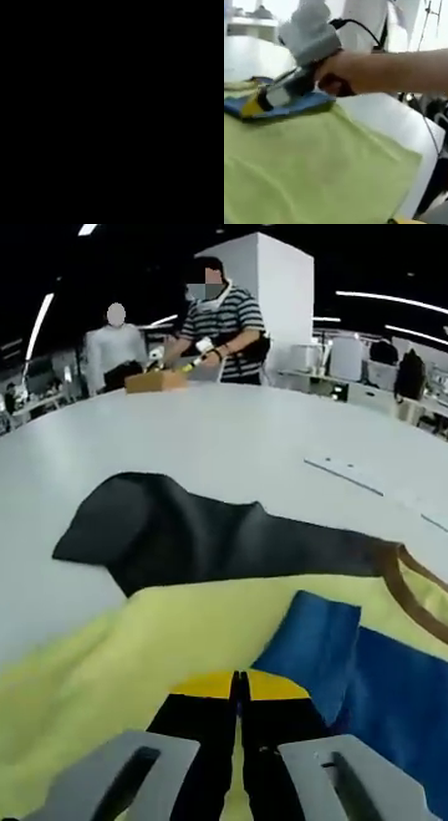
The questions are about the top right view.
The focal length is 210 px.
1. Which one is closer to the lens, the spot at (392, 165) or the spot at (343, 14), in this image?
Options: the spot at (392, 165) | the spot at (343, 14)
the spot at (392, 165)
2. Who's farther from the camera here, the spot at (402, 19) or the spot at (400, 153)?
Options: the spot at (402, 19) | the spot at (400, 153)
the spot at (402, 19)
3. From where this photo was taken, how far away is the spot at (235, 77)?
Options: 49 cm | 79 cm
49 cm
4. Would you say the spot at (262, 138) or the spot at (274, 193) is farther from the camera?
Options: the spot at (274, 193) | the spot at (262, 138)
the spot at (262, 138)
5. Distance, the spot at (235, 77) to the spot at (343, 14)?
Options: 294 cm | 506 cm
506 cm
